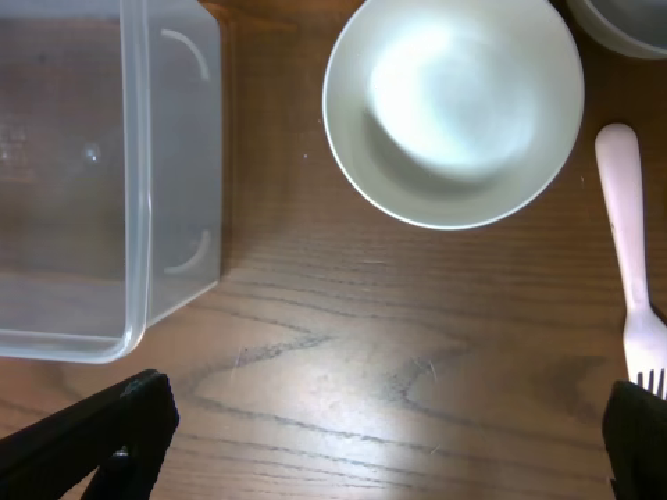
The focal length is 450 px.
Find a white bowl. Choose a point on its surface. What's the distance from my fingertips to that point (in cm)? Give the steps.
Where the fingertips would meet: pixel (381, 413), depth: about 9.5 cm
White bowl: pixel (452, 97), depth: about 24.9 cm
Ahead = object depth - fingertip depth = 24.9 - 9.5 = 15.4 cm
Right of the fingertips: about 3.9 cm
Down from the fingertips: about -11.8 cm
Straight-line distance = sqrt(ahead^2 + right^2 + down^2) = sqrt(15.4^2 + 3.9^2 + (-11.8)^2) = 19.8 cm
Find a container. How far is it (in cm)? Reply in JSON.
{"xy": [82, 95], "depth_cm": 27.4}
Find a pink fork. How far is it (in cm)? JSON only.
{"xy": [646, 334], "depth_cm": 24.9}
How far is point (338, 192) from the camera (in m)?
0.265
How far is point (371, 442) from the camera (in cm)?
28.1
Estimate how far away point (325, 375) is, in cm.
28.0
